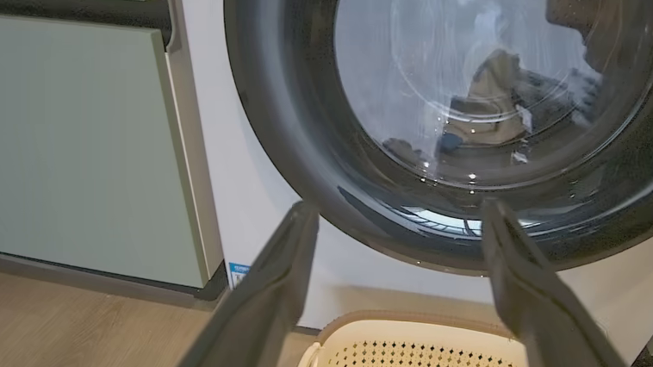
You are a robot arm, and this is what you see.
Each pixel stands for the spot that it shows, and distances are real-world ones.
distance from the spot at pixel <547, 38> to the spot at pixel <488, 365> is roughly 40.7 cm
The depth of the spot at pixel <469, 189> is 44.0 cm.
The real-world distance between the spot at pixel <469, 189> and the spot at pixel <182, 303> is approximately 53.8 cm.
